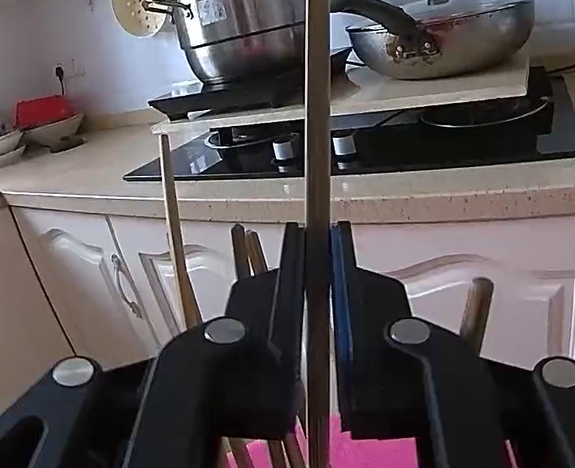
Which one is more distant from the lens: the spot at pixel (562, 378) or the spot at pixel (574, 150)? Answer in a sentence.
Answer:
The spot at pixel (574, 150) sits farther back.
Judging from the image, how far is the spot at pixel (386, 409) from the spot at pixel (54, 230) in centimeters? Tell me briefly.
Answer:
About 104.0cm apart.
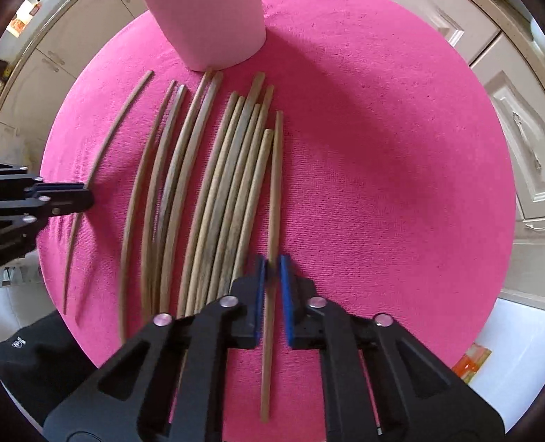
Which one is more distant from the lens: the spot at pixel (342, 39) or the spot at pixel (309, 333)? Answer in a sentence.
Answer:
The spot at pixel (342, 39) sits farther back.
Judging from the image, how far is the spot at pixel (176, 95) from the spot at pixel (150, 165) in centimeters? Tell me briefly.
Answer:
About 5.8cm apart.
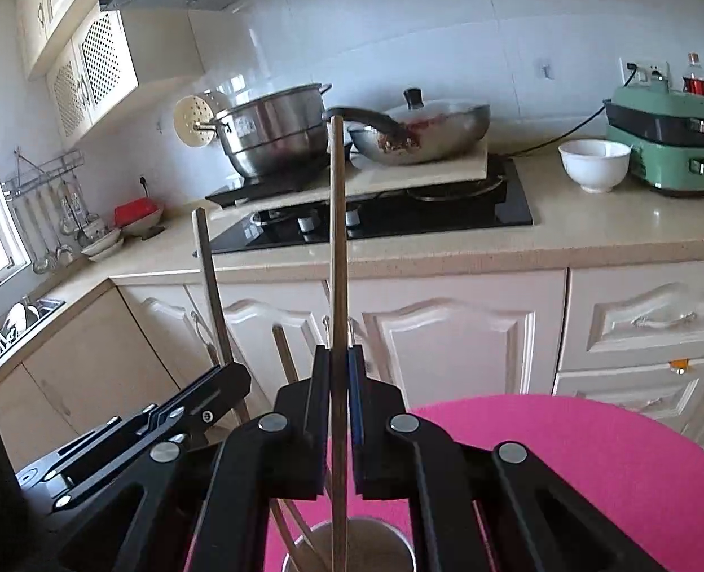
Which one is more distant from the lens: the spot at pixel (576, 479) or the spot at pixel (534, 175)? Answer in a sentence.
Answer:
The spot at pixel (534, 175) sits farther back.
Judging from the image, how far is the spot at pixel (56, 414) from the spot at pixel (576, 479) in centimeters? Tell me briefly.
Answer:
About 120.9cm apart.
